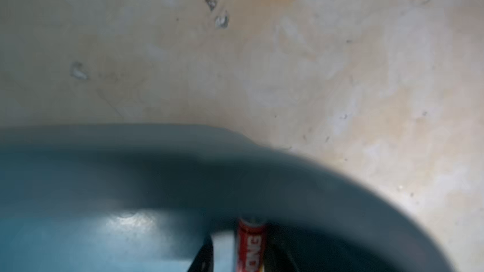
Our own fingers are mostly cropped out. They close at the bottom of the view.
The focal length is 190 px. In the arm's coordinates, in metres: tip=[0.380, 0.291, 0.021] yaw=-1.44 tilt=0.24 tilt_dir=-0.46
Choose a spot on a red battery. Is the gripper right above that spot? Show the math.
Red battery: pixel (248, 266)
Going straight down, the gripper lands at: (239, 258)
Gap right in the image ≈ 0.003 m
Gap up in the image ≈ 0.003 m
Image right, in the arm's axes = (cos(yaw), sin(yaw)) = (cos(-1.44), sin(-1.44)) = (0.130, -0.991)
Image up, in the arm's axes = (-sin(yaw), cos(yaw)) = (0.991, 0.130)
Move = gap right × image right + gap up × image up = 0.003 × (0.130, -0.991) + 0.003 × (0.991, 0.130) = (0.003, -0.003) m
New position = tip + move = (0.380, 0.291) + (0.003, -0.003) = (0.383, 0.288) m
Distance to move = √(0.003² + (-0.003)²) = 0.004 m
Lined up (within 0.02 m)? 0.004 < 0.02, so yes
